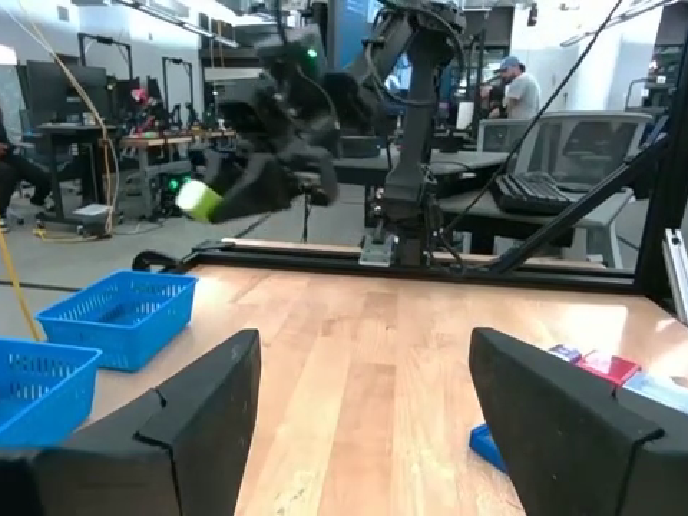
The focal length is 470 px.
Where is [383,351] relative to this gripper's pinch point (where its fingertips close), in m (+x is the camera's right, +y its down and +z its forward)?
(0.039, 0.086, 0.417)

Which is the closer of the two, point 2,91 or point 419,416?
point 419,416

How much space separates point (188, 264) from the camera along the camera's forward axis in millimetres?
766

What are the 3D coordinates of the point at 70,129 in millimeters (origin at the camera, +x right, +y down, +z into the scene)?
(-2018, -948, 3319)

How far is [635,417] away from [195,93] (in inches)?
214.03

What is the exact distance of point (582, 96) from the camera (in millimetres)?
4167

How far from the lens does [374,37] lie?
0.594m

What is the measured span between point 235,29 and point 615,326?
17.053ft

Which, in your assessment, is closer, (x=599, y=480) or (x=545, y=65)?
(x=599, y=480)

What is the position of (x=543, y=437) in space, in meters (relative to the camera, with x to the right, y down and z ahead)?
(0.034, 0.030, 0.079)

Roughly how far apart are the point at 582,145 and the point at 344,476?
178.0cm

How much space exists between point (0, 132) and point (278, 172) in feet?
12.869

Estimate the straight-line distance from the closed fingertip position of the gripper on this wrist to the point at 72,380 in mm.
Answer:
323

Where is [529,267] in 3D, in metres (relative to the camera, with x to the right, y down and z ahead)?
(0.303, 0.016, 0.774)

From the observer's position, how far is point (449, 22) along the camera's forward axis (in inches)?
25.87

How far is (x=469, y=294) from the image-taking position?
2.311 feet

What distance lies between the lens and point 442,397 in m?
0.443

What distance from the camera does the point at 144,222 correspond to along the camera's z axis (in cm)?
397.8

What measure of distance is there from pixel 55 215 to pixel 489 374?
159.49 inches

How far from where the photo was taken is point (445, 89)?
0.712 m

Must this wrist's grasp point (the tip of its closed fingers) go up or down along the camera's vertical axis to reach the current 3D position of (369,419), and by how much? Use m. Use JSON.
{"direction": "down", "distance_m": 0.121}

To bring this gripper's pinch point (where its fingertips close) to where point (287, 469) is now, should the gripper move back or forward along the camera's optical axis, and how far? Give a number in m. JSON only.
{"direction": "forward", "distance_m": 0.234}

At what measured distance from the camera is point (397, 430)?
0.393 meters

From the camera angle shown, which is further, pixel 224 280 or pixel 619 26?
pixel 619 26

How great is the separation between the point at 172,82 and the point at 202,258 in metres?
4.705

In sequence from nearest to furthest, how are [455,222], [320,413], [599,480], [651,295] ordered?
[599,480]
[320,413]
[651,295]
[455,222]

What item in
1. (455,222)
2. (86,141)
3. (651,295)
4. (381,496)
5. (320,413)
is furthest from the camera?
(86,141)
